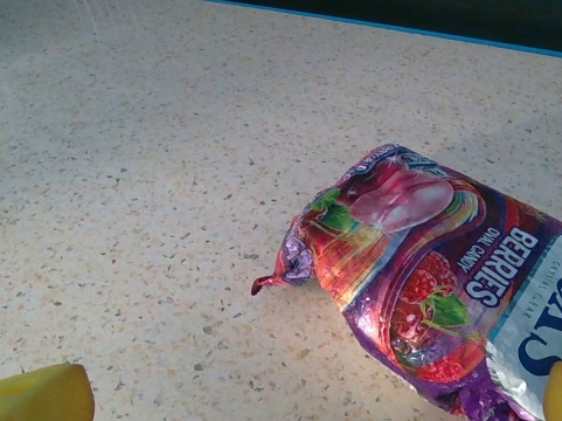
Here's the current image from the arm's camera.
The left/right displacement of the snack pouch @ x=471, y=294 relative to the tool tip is 53 mm to the right.
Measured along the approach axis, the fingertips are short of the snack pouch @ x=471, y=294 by 59 mm.
